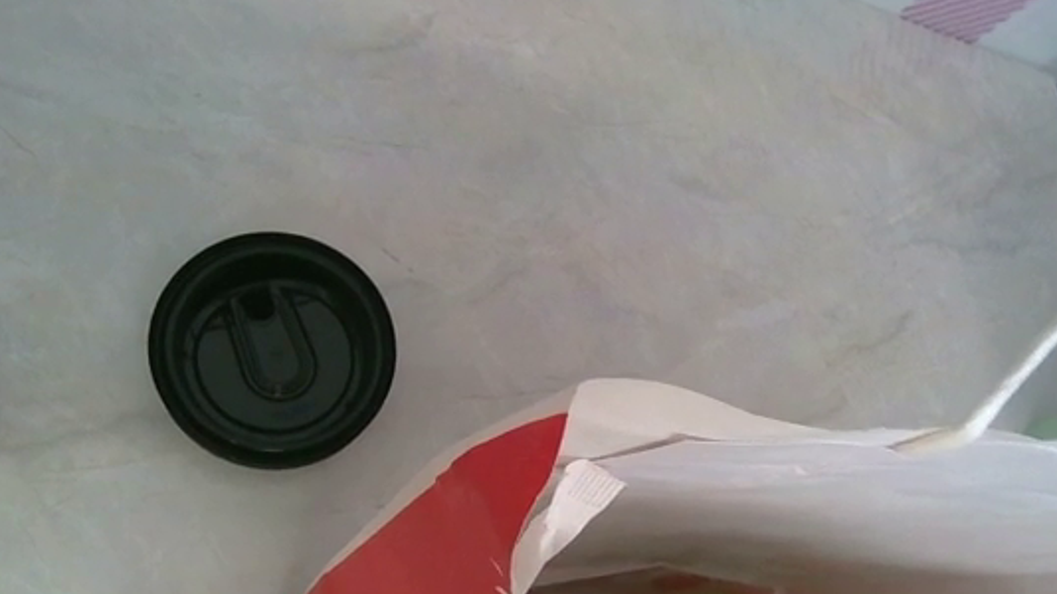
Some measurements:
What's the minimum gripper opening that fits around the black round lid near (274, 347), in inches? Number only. 3.5
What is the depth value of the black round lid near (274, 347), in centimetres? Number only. 30.9
